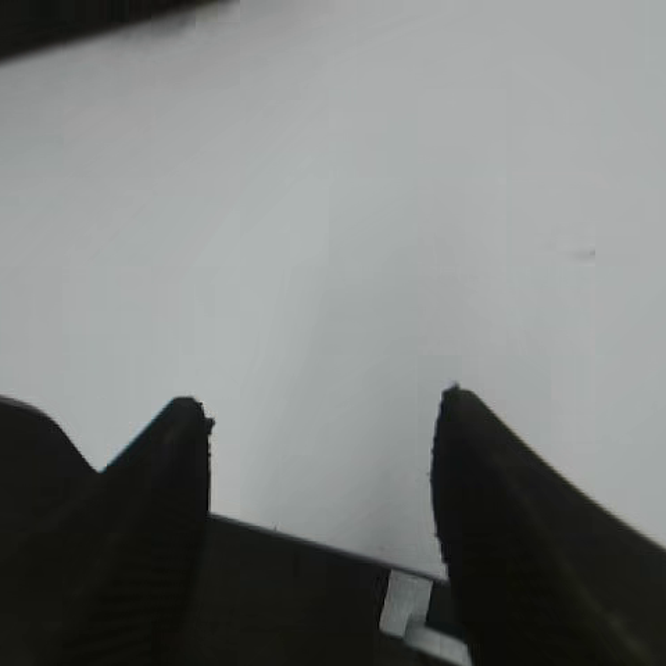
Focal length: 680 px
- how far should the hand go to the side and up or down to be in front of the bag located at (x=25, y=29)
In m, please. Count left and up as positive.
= 0.152, 0.057
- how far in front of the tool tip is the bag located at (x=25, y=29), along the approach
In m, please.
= 0.294
